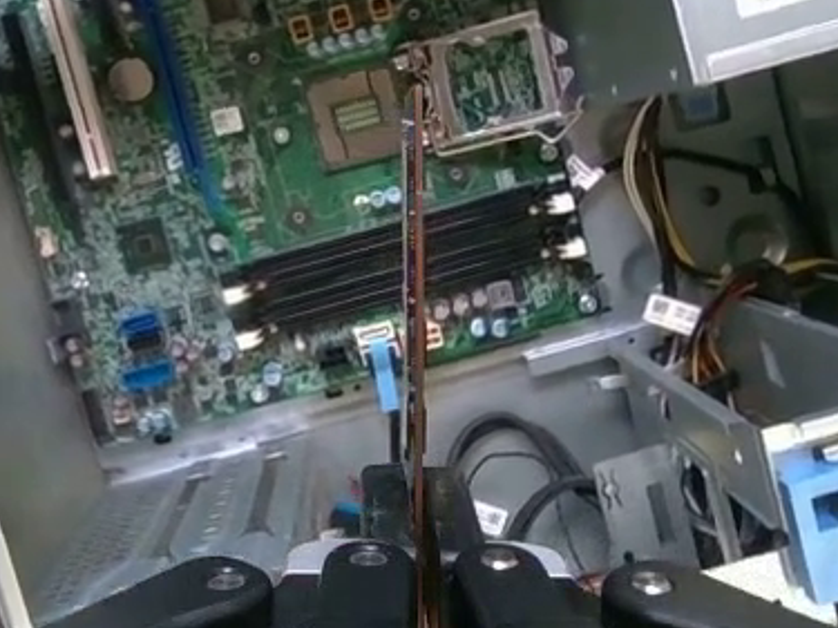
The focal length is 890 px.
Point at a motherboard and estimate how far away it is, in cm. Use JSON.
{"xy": [200, 65], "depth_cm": 39.8}
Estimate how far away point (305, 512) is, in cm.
34.6
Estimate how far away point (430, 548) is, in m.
0.137
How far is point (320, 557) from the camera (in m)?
0.124
